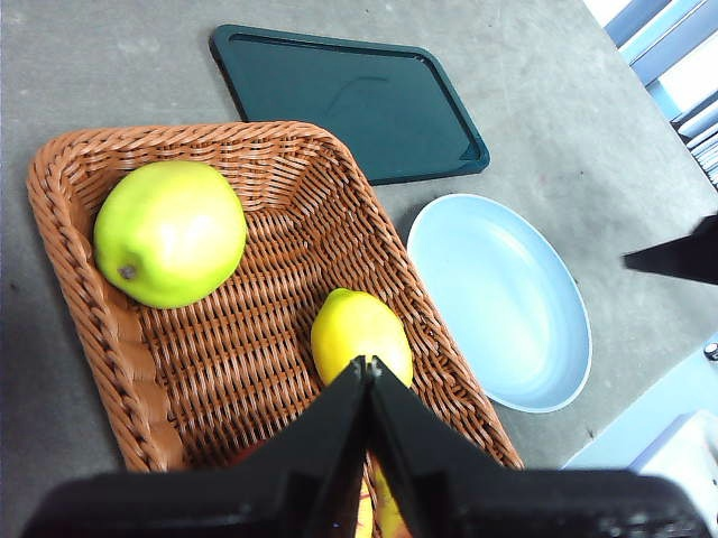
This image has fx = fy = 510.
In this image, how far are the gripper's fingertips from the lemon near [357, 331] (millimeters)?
Approximately 171 millimeters
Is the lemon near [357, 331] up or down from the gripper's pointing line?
Down
